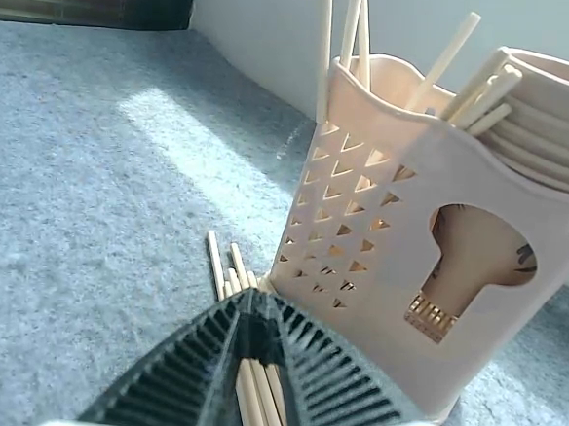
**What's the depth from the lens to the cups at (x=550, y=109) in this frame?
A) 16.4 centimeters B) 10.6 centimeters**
A) 16.4 centimeters

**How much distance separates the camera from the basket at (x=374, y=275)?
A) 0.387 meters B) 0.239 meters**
B) 0.239 meters

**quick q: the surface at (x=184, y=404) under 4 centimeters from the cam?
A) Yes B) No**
B) No

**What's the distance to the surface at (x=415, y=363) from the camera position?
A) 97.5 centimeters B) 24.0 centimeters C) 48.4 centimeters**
B) 24.0 centimeters

